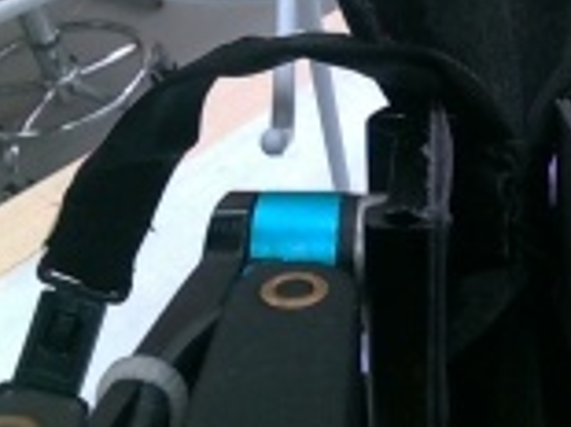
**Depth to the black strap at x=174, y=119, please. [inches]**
4.0 inches

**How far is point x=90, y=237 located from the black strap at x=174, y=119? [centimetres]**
1.8 centimetres

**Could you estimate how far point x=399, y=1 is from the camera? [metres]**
0.106 metres

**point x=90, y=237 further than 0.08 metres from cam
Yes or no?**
yes

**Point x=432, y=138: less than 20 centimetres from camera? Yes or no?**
yes

